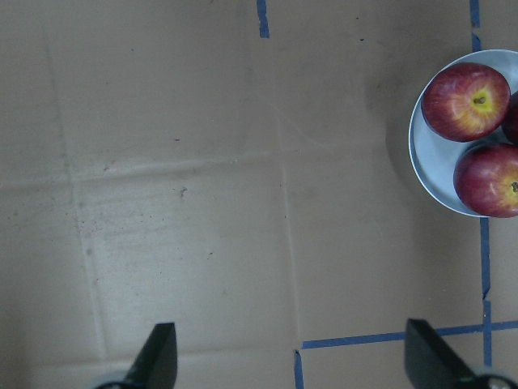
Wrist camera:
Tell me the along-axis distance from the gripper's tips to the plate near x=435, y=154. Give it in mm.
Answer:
About 284 millimetres along the axis.
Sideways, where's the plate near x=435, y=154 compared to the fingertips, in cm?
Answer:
It comes to 18.7 centimetres right.
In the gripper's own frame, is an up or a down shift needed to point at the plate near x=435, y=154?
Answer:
Move the gripper up.
